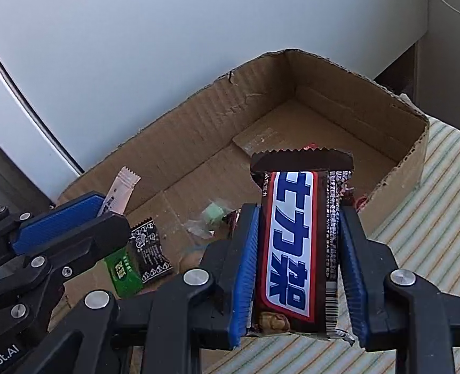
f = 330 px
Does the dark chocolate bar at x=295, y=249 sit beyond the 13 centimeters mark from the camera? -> No.
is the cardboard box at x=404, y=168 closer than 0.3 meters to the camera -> Yes.
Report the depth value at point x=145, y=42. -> Roughly 26.2 centimeters.
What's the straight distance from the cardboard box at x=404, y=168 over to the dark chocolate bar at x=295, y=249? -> Looks like 11.0 centimeters.
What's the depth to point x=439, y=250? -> Depth: 18.8 centimeters.
